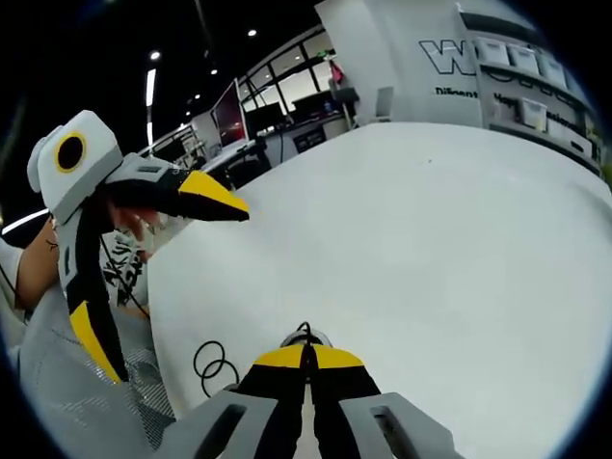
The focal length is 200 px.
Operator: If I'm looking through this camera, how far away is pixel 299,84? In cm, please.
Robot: 298.6cm.
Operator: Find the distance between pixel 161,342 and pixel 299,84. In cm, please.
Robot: 393.0cm.
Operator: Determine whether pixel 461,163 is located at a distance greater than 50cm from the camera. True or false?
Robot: False.
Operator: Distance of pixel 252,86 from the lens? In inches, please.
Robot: 138.4in.
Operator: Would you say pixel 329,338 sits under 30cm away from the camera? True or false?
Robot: True.
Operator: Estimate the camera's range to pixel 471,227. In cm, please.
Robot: 19.0cm.
